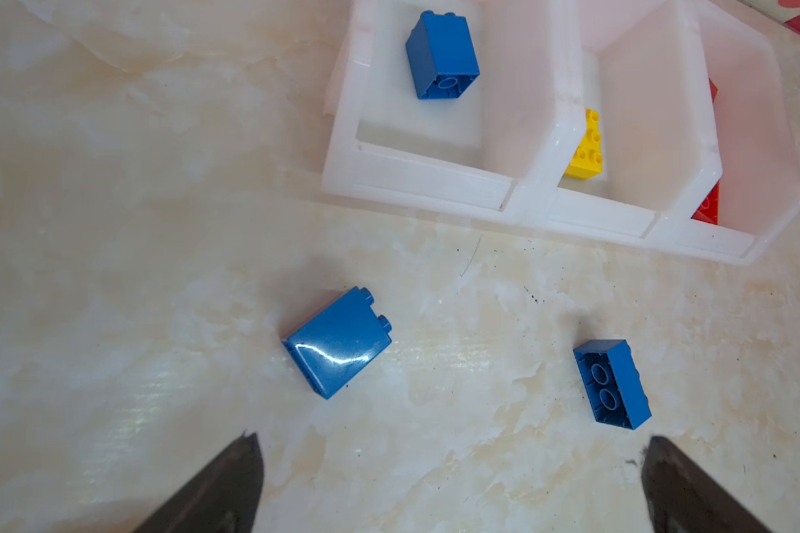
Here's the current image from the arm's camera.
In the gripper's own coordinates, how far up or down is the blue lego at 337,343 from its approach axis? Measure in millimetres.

down: 48

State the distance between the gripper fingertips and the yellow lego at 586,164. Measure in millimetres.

252

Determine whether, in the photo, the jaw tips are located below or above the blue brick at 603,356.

Below.

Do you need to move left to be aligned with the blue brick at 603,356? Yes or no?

No.

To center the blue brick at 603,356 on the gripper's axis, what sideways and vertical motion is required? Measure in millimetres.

right: 104 / down: 116

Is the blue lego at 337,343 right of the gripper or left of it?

left

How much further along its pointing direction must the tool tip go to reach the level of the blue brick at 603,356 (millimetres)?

149

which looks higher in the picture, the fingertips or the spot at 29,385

The spot at 29,385.

